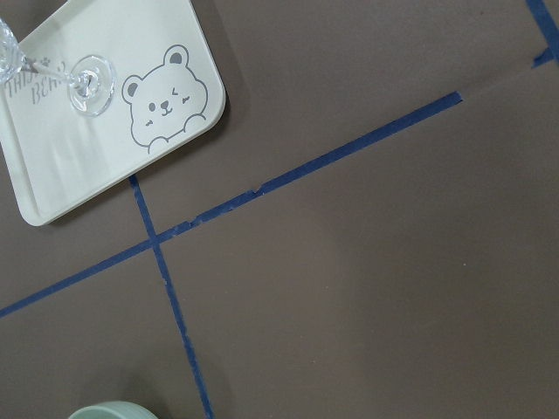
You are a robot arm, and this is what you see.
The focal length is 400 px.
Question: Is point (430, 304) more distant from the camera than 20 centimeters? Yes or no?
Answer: Yes.

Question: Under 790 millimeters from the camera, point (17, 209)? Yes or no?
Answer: Yes.

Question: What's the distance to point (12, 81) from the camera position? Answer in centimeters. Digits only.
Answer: 51.5

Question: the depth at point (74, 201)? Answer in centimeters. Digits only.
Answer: 47.0

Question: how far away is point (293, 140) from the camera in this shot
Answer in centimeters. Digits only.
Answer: 37.3

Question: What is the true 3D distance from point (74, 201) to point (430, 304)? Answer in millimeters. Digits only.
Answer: 398

